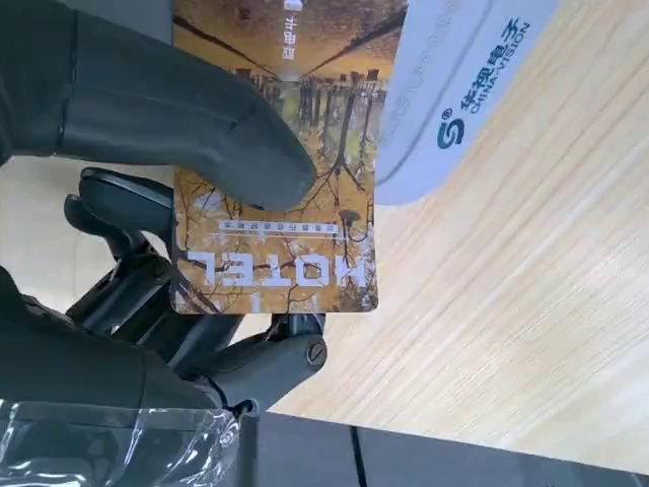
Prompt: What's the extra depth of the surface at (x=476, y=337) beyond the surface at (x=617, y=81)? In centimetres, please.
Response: roughly 6.6cm

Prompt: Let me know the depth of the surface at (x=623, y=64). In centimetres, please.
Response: roughly 12.8cm

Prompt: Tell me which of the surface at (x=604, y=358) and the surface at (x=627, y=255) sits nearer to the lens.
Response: the surface at (x=627, y=255)

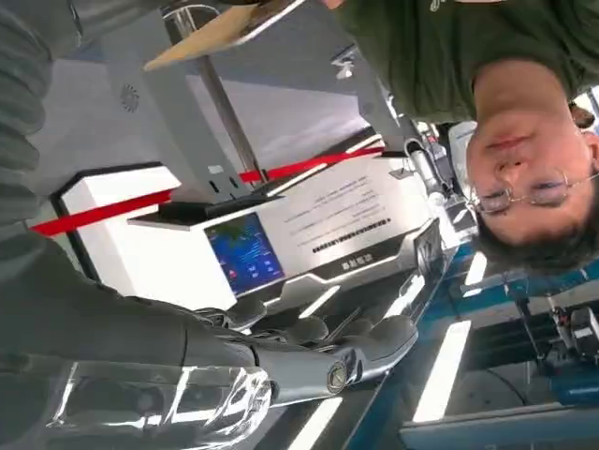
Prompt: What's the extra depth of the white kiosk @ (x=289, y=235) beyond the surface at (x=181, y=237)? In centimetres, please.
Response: roughly 341.0cm

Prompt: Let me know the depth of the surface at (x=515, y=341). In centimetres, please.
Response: roughly 292.1cm

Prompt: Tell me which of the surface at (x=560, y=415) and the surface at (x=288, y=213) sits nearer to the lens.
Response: the surface at (x=560, y=415)

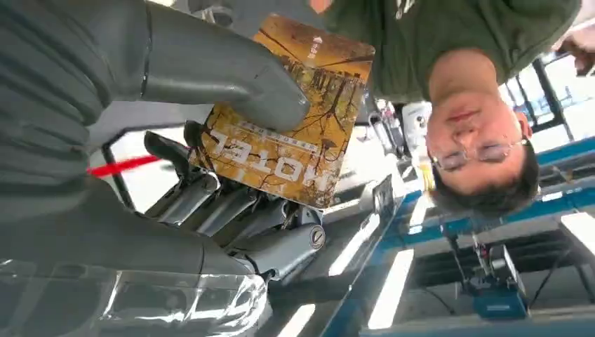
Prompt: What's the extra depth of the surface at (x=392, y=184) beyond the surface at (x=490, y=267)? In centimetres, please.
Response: roughly 365.0cm

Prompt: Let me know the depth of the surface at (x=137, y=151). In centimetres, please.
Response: roughly 330.1cm

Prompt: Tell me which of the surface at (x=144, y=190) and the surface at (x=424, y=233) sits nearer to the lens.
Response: the surface at (x=144, y=190)

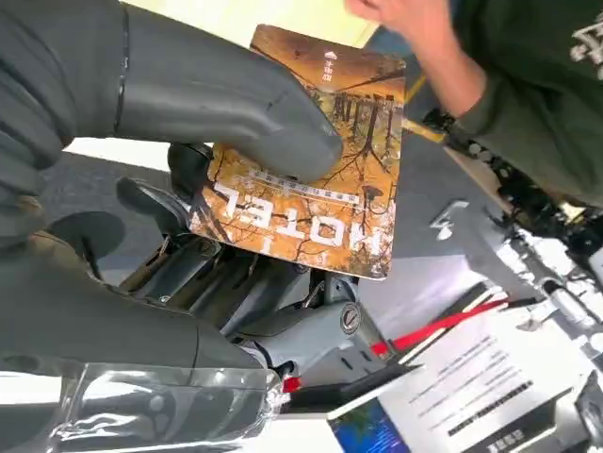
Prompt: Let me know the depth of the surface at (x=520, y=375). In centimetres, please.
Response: roughly 550.0cm

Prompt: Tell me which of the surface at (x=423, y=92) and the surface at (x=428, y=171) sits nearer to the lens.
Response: the surface at (x=423, y=92)

